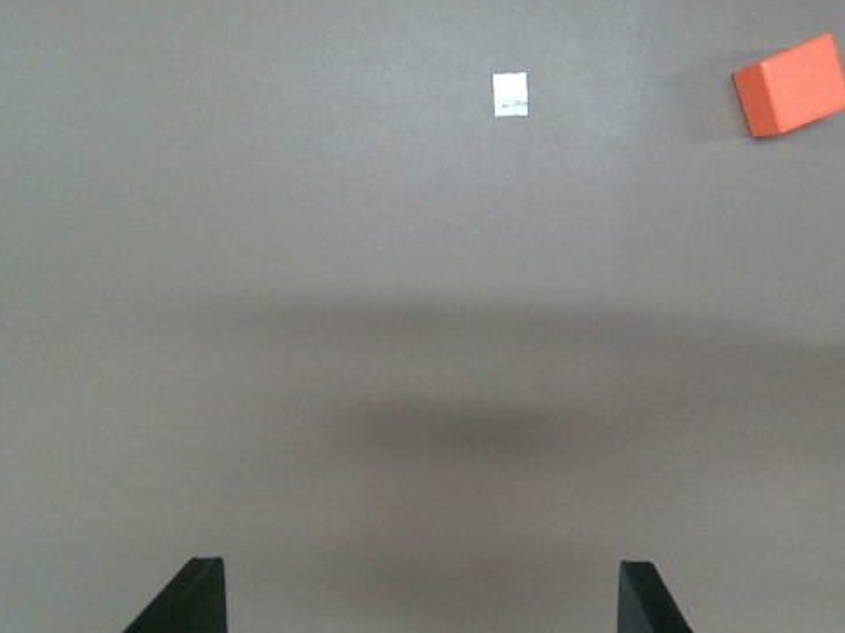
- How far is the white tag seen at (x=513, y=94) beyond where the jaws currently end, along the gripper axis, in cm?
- 33.9 cm
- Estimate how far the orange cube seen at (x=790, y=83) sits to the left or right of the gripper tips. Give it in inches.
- right: 8.8 in
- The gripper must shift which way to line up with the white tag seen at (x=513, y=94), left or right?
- right
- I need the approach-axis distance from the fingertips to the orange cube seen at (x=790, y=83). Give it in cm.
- 28.9 cm
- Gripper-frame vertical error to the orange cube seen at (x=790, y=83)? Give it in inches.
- up: 7.7 in
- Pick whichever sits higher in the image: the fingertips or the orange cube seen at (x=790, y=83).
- the orange cube seen at (x=790, y=83)
